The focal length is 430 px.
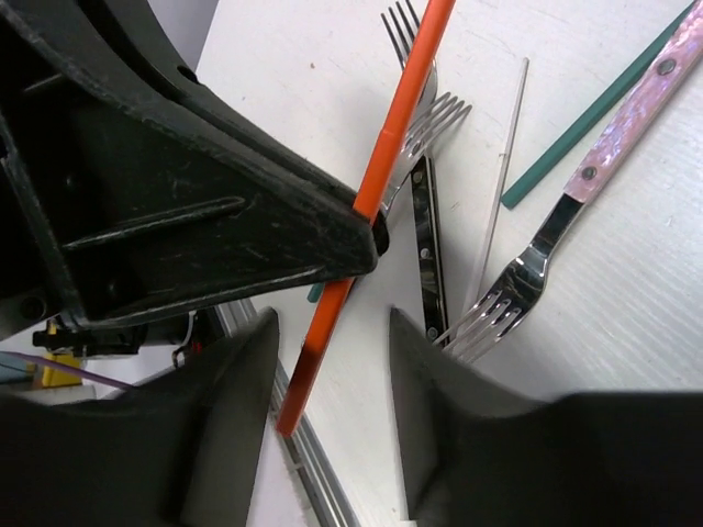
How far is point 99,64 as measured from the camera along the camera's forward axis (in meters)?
0.101

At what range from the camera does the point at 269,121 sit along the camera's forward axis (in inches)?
16.05

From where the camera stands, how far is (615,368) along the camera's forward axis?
182 millimetres

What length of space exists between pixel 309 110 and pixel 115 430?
34.9cm

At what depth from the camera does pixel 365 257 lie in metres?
0.107

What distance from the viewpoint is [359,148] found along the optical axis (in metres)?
0.311

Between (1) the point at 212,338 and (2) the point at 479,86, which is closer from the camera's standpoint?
(2) the point at 479,86

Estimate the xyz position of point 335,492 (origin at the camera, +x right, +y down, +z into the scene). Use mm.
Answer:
(-12, 161, 310)

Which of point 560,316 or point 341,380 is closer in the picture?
point 560,316

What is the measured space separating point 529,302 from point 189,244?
0.163 meters

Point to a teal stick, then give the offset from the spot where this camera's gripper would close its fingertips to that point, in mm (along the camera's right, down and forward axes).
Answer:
(593, 115), offset (115, -86, 41)

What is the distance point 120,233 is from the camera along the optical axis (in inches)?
4.37

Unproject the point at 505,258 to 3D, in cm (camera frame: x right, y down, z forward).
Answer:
(8.0, -0.6, 22.3)

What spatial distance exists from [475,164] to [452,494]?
0.204 metres

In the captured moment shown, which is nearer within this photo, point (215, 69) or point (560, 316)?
point (560, 316)

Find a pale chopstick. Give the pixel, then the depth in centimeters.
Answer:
(505,165), 22.5 centimeters

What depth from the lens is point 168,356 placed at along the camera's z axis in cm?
55.0

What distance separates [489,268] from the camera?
0.230m

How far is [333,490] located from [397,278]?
16.5 centimetres

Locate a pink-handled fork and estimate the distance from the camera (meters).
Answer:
(549, 231), 0.199 meters
